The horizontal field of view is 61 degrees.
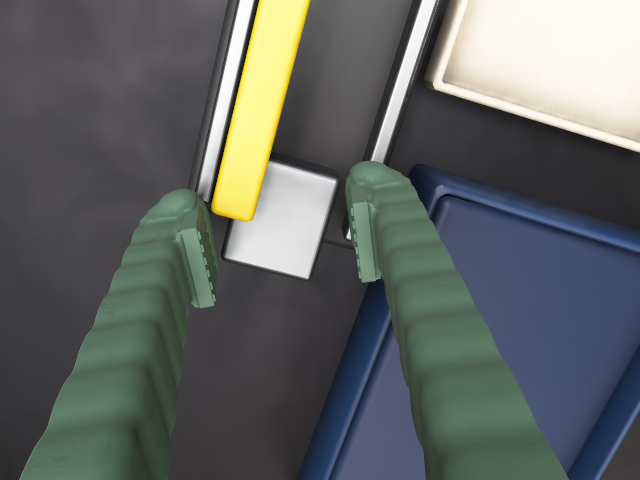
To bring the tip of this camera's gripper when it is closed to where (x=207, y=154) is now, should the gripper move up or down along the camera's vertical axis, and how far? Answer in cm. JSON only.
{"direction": "up", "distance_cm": 3.0}

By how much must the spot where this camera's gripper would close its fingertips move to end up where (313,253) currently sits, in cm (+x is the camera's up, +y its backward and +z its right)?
(-1.2, -0.4, 1.4)

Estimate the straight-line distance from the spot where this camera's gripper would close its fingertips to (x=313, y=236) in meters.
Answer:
0.015

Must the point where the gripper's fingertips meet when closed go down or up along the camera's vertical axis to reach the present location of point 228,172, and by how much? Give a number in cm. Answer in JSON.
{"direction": "up", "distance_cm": 2.0}

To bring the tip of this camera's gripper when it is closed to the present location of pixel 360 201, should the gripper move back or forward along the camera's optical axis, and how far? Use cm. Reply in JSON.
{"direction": "back", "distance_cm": 3.7}

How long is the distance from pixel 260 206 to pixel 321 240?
1.20 inches

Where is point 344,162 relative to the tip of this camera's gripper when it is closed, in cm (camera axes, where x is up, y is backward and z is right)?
(3.0, -2.2, 2.8)

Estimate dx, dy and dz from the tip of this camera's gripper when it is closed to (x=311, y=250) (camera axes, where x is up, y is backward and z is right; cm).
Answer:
(-1.1, -0.4, 1.3)

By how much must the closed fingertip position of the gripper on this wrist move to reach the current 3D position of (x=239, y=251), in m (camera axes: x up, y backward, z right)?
(-0.012, -0.003, -0.018)

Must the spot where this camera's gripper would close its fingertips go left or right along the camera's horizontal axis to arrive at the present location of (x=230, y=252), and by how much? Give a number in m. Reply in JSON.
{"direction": "left", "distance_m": 0.022}

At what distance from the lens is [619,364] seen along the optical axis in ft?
0.900

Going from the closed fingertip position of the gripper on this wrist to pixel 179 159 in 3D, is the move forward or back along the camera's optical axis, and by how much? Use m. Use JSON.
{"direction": "forward", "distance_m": 0.034}

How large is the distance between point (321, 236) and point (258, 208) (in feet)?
0.098

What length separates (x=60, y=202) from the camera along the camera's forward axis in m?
0.272

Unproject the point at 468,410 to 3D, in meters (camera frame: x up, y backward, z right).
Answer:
(-0.029, -0.092, 0.025)

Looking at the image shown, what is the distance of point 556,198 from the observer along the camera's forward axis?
0.283 metres

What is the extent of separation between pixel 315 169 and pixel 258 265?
0.049m

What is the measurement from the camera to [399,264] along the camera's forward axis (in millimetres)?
149

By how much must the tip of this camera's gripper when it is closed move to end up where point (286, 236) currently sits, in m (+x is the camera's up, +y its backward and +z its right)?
(-0.005, -0.001, 0.002)

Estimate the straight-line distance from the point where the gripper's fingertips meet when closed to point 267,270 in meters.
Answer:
0.022
